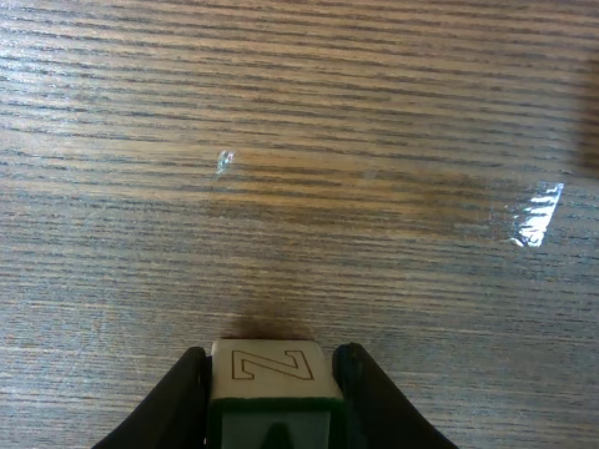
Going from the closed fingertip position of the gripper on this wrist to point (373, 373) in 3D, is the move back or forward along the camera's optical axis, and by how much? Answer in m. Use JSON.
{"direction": "back", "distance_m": 0.017}

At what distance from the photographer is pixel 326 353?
11.7 cm

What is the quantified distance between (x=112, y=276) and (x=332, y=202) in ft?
0.206

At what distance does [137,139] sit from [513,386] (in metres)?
0.128

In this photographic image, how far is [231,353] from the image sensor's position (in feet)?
0.327

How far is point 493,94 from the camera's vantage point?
10.4cm

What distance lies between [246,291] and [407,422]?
5.9cm

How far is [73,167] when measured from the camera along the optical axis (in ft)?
0.330

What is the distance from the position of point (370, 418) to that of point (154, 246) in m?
0.069

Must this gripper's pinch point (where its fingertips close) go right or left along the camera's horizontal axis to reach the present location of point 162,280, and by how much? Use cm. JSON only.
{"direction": "left", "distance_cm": 3.1}

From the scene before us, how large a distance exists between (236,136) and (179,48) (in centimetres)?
2.5

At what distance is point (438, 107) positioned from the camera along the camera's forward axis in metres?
0.104

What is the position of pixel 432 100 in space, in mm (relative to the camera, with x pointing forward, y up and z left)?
(105, 31, -34)

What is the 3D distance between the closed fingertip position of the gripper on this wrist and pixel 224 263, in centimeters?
3.1

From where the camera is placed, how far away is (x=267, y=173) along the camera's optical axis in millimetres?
105

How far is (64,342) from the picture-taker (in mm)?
110

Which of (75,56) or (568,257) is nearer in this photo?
(75,56)

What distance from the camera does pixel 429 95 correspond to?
10.4 centimetres

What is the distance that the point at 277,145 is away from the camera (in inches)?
4.07

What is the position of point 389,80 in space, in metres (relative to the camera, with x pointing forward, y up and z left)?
(0.103, 0.036, -0.022)

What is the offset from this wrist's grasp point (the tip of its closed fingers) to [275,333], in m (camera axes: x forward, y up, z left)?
(0.019, 0.003, 0.000)

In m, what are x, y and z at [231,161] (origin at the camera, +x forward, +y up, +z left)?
(0.103, 0.016, 0.018)
